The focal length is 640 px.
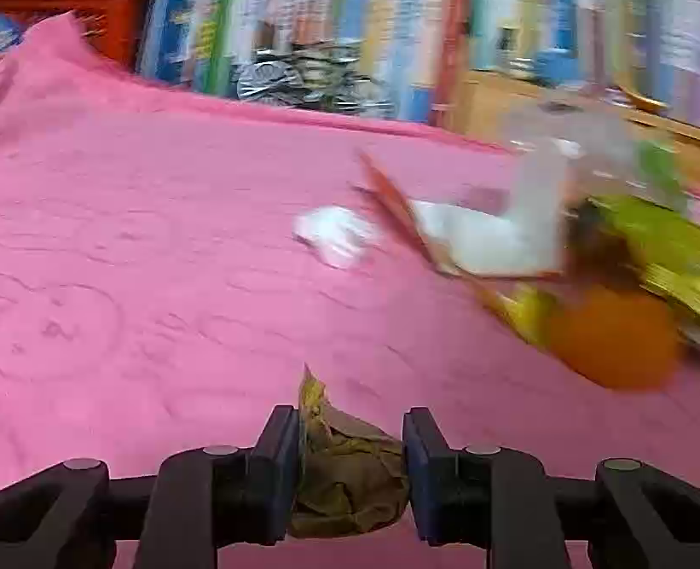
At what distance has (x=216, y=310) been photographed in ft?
0.964

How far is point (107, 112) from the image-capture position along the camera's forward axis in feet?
1.891

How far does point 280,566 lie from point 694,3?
754mm

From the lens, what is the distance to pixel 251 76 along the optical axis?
26.96 inches

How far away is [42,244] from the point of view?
1.045 ft

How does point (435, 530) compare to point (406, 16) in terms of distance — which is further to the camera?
point (406, 16)

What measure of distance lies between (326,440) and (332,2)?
0.646 meters

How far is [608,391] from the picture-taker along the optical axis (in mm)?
285

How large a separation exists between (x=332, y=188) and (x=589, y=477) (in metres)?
0.306

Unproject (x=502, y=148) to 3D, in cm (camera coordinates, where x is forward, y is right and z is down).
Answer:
(69.8, 17.3, -15.3)

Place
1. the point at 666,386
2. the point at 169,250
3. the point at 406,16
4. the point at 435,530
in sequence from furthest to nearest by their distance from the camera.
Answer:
the point at 406,16 > the point at 169,250 > the point at 666,386 > the point at 435,530

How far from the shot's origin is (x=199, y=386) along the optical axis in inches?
9.47

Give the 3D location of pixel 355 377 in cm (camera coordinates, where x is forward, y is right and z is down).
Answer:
(26.5, 0.2, 3.9)

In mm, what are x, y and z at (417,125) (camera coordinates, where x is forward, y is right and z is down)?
(697, 75, -177)

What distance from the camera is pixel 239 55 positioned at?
0.682 metres

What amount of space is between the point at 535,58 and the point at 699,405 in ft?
1.758

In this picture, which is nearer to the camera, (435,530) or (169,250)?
(435,530)

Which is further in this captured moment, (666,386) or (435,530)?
(666,386)

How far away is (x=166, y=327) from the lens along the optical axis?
0.895 ft

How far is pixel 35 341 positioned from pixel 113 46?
49.2cm

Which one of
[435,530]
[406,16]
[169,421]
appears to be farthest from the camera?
[406,16]

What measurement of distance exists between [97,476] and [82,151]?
43.3 centimetres

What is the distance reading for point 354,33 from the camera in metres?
0.697
